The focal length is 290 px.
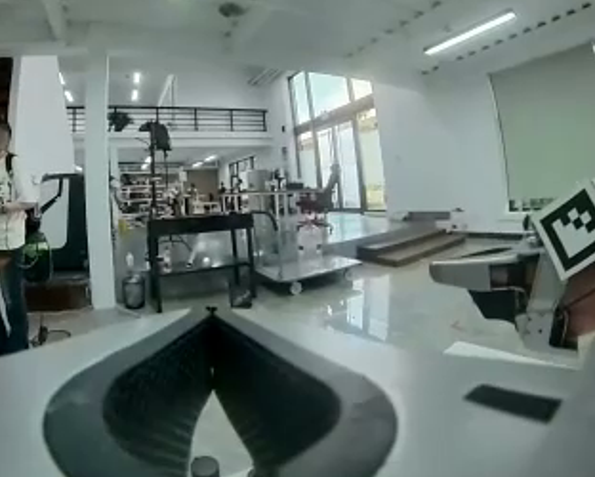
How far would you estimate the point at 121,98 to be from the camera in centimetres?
389.4

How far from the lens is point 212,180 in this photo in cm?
510.5

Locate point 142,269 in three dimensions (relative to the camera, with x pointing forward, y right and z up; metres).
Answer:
(2.658, -1.525, -0.380)

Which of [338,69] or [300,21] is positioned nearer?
[300,21]

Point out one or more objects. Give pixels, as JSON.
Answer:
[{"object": "knobs", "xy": [205, 476]}]

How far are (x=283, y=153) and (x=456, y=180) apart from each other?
10.056ft

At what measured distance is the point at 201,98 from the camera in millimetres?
4399

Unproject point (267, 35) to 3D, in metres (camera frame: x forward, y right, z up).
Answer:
(2.840, -0.222, 2.349)

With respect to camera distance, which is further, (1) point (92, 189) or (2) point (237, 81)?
(2) point (237, 81)

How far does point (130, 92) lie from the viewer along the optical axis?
3.95 metres

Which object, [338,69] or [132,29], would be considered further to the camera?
[338,69]

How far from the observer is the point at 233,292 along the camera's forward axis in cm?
268.8

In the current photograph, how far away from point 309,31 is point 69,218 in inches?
137.88

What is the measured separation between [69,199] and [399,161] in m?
5.47

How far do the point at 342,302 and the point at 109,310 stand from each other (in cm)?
215.5

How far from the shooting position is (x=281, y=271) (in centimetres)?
301.8

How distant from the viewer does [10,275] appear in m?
1.20

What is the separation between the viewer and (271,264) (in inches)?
129.07
